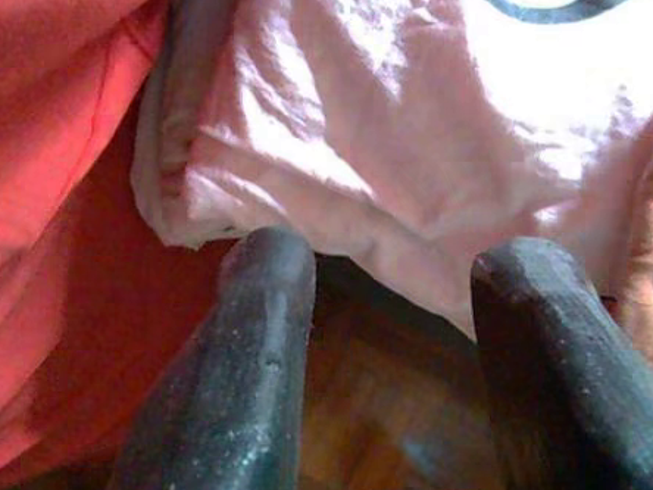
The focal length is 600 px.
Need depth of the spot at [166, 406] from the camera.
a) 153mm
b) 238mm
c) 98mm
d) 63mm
d
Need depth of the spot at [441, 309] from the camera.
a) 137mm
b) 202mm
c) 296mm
c
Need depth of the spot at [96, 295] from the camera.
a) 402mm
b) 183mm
a
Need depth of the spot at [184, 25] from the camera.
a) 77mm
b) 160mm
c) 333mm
c
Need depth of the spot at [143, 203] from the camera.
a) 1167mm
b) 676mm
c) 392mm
c
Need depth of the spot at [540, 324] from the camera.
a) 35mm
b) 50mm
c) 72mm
c
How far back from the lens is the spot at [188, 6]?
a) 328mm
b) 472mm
a
